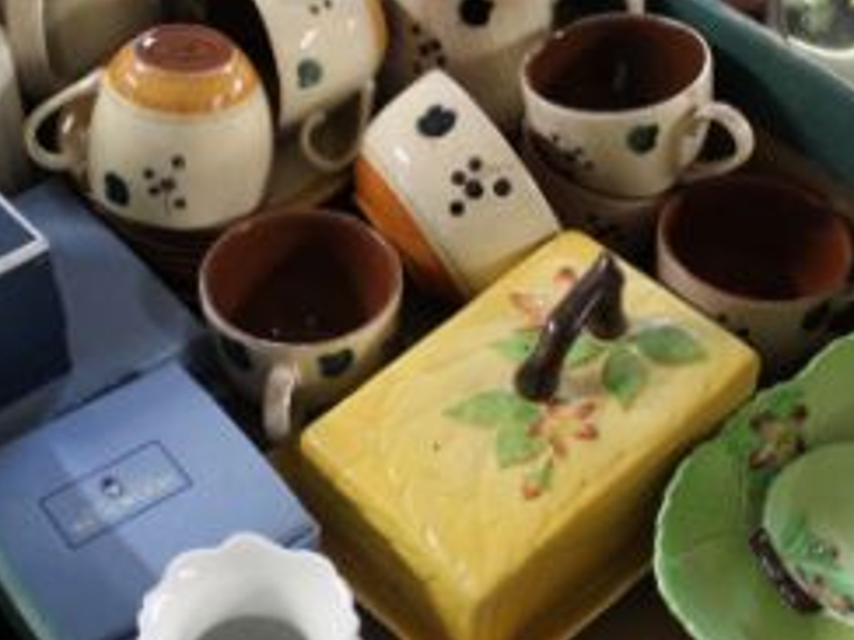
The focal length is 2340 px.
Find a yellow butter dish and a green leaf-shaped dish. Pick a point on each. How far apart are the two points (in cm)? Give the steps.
Yellow butter dish: at (519, 459), depth ≈ 86.6 cm
Green leaf-shaped dish: at (831, 414), depth ≈ 93.2 cm
Offset across the image ≈ 12.8 cm
Depth offset = 93.2 − 86.6 = 6.6 cm
Straight-line distance = √(offset across the image² + depth offset²) = √(12.8² + 6.6²) = 14.4 cm
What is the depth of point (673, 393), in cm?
88.7
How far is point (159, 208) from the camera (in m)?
0.94
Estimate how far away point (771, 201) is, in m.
0.98
